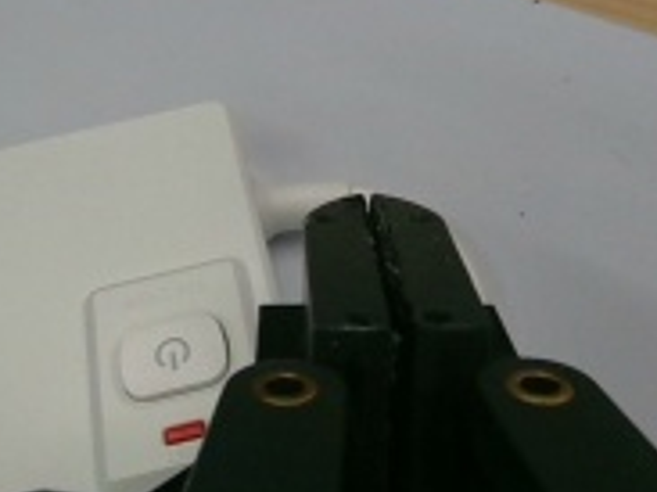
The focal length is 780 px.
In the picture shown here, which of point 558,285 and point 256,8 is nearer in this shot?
point 558,285

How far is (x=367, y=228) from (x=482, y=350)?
2.6 centimetres

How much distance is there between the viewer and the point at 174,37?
21.8 cm

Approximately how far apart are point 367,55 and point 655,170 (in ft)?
0.255

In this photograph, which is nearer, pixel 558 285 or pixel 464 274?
pixel 464 274

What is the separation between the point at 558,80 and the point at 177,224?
10.7 cm

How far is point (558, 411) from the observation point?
68 mm

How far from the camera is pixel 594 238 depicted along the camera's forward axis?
170 millimetres

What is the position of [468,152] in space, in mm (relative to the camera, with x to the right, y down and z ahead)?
(33, -22, 187)

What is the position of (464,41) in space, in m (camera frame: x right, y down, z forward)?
(0.037, -0.055, 0.210)

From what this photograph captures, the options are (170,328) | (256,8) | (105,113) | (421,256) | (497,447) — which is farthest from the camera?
(256,8)

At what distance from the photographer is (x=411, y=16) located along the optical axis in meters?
0.217

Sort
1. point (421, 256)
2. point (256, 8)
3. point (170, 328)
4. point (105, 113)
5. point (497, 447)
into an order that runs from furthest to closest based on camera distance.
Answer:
point (256, 8) > point (105, 113) > point (170, 328) > point (421, 256) > point (497, 447)

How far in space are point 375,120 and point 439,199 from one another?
2.9 centimetres

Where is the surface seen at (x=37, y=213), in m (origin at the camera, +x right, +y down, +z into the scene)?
(-0.058, -0.006, 0.152)

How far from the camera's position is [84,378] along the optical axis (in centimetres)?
13.1

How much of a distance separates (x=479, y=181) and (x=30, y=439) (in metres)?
0.110

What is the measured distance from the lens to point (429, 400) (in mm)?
77

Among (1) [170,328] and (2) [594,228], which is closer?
(1) [170,328]

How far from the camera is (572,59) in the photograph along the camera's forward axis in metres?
0.202

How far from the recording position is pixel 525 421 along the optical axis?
0.219ft

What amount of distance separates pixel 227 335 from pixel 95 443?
0.027m

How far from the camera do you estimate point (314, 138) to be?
19.2 centimetres
